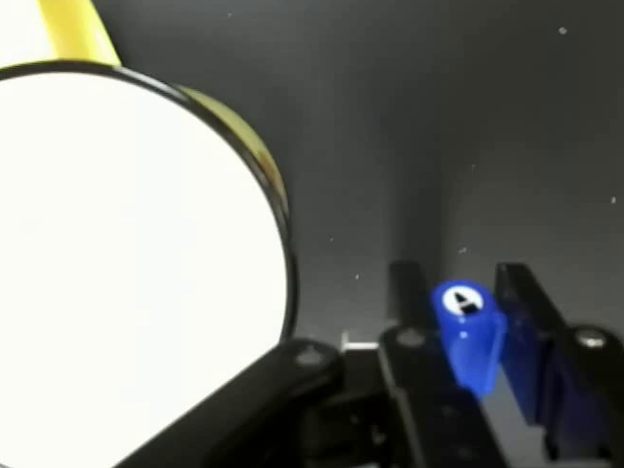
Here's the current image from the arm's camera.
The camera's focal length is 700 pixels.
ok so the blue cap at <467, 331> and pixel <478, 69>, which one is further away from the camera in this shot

Pixel <478, 69>.

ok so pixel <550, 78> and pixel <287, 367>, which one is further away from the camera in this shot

Pixel <550, 78>.

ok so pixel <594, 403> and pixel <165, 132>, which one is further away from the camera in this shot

Pixel <165, 132>.

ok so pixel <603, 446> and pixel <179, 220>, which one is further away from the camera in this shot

Pixel <179, 220>.

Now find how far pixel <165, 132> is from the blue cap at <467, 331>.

77 mm.

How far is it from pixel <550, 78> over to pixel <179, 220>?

143 mm.

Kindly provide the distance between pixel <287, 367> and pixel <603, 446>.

49 mm.

